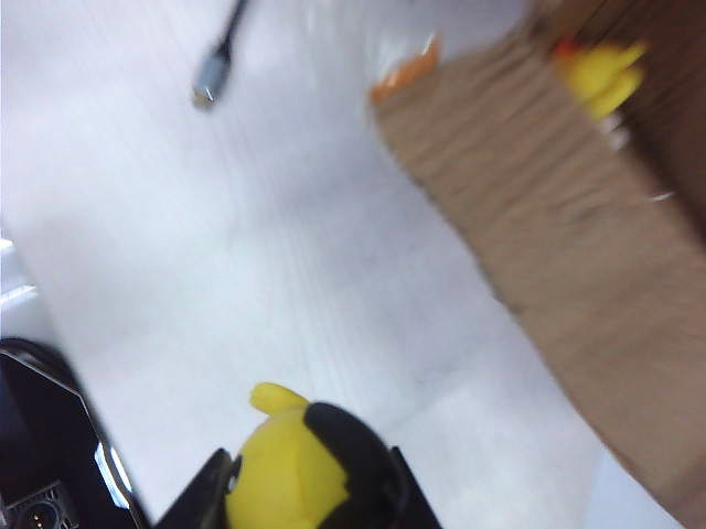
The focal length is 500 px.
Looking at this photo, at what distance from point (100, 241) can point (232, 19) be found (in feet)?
0.44

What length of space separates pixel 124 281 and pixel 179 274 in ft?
0.08

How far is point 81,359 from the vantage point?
0.743 ft

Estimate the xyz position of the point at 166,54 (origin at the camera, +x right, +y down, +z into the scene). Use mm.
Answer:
(-98, -106, 257)

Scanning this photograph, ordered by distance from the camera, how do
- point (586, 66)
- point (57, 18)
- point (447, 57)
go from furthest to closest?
point (57, 18), point (586, 66), point (447, 57)

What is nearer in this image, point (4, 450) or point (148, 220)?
point (148, 220)

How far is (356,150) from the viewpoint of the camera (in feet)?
0.90

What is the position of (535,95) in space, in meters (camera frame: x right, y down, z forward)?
(0.052, -0.050, 0.149)

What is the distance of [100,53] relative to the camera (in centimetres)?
25.0

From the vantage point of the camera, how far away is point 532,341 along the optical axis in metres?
0.15

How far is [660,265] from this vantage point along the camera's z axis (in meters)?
0.15

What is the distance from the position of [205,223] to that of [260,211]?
28 millimetres

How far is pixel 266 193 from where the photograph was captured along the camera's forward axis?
10.14 inches

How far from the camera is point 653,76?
0.812 ft

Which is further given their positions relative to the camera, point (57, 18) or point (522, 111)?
point (57, 18)

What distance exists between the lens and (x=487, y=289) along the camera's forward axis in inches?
10.90

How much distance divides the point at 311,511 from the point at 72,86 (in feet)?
0.81
